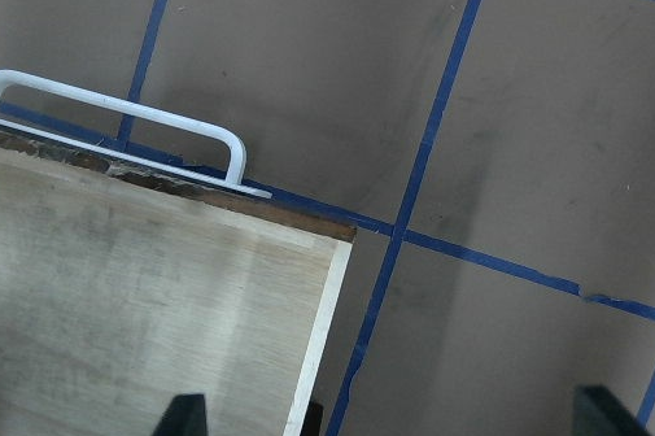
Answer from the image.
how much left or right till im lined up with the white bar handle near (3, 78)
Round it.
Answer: Left by 22 centimetres.
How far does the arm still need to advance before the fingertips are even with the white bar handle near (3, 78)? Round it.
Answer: About 22 centimetres.
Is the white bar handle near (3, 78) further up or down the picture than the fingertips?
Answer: Up.
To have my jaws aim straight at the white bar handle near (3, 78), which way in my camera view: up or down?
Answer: Up.
